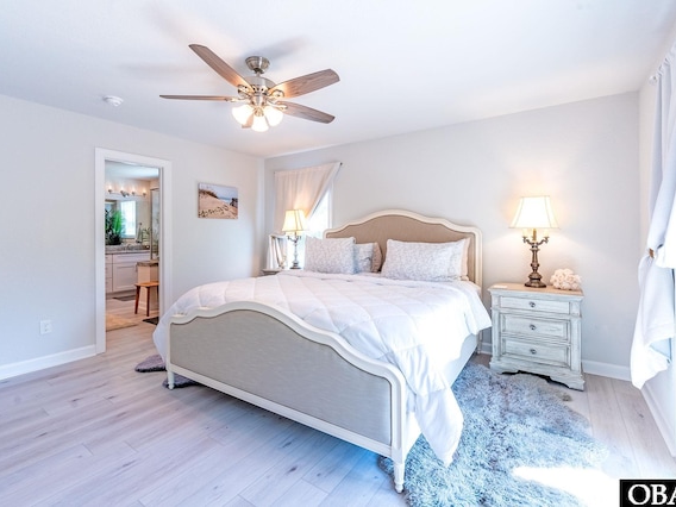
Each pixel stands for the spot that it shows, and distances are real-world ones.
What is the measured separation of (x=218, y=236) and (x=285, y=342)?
2.93m

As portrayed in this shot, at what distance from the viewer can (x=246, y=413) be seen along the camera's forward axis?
2.19 metres

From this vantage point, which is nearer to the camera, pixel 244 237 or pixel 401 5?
pixel 401 5

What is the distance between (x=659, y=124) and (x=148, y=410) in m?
3.54

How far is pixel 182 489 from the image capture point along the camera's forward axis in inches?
60.0

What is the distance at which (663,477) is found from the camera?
1605 mm

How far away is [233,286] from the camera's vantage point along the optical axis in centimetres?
256

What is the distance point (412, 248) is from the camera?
3.17m

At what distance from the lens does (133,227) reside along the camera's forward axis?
6965 millimetres

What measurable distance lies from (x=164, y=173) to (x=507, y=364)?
156 inches

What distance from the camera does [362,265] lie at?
11.7 feet

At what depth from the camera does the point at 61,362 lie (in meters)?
3.00

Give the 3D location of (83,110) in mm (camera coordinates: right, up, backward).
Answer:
(-2306, 1300, -2995)

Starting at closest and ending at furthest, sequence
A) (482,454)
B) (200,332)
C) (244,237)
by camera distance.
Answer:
(482,454), (200,332), (244,237)

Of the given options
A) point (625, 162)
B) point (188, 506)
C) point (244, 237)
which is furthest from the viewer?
point (244, 237)

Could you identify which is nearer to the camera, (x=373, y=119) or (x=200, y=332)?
(x=200, y=332)

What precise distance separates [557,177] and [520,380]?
1.75 metres

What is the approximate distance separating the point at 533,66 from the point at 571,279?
64.0 inches

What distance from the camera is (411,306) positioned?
6.50 ft

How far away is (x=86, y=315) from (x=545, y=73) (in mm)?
4371

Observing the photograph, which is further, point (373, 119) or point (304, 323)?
point (373, 119)

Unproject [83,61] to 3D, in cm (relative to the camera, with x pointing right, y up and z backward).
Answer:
(-166, 125, -216)

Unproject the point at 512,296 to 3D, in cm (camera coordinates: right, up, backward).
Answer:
(142, -35, -277)
